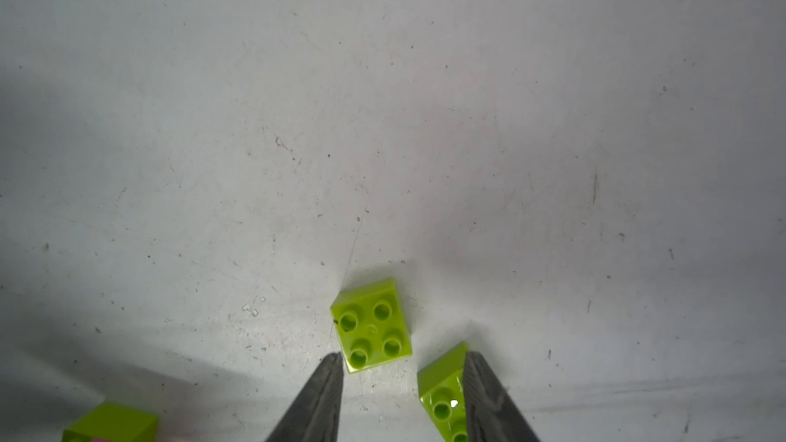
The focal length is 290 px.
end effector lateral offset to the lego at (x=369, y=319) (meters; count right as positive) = -0.02
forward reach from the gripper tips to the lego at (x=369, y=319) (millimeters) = 36
